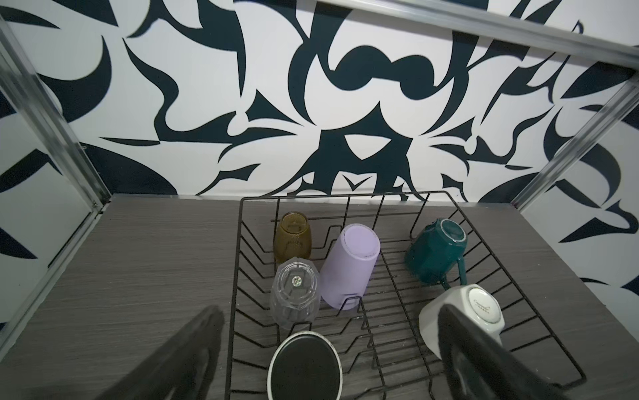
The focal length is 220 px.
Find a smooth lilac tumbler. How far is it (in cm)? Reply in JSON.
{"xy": [348, 267], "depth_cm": 32.1}
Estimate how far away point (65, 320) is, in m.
0.329
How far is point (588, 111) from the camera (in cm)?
58.0
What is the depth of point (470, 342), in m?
0.072
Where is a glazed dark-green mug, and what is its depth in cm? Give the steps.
Position in the image: (431, 252)
Edges: (435, 284), (436, 219)
Apparent size = sqrt((436 - 435)**2 + (284 - 219)**2) = 65 px
Actual size ~ 12.5 cm
Depth = focal length * actual size / apparent size = 220 * 12.5 / 65 = 42.3 cm
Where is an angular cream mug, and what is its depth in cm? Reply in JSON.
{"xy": [482, 303], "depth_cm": 31.7}
